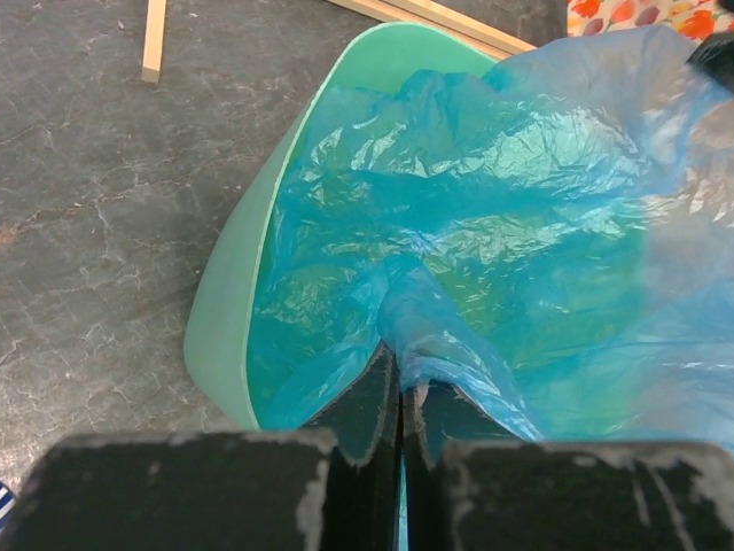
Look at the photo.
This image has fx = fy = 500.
Point to a light-blue trash bag, then give the depth in inches.
(557,230), 9.0 in
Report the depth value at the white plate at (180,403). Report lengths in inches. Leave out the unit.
Not found.
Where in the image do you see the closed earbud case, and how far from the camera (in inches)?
Not found.
What's the camera's distance to point (565,362), in inches? Leave out the unit.
8.5
